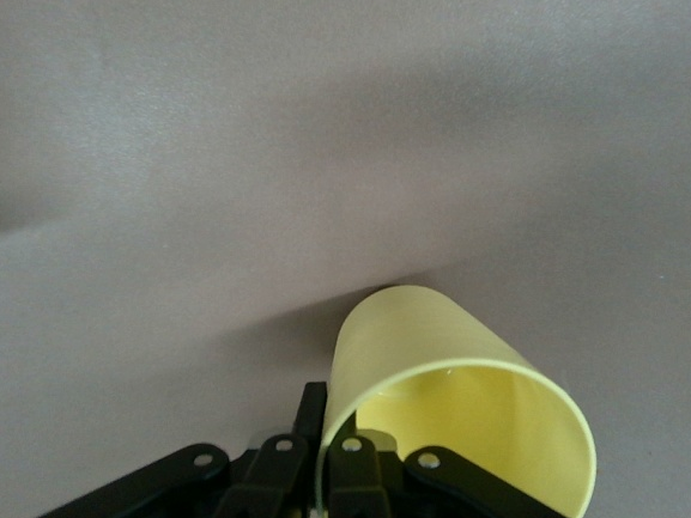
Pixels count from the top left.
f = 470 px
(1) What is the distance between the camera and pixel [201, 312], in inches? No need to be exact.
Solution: approximately 8 inches
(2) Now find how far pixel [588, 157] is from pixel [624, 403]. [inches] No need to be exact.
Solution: approximately 5 inches
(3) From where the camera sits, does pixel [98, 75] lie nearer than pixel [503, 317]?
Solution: yes
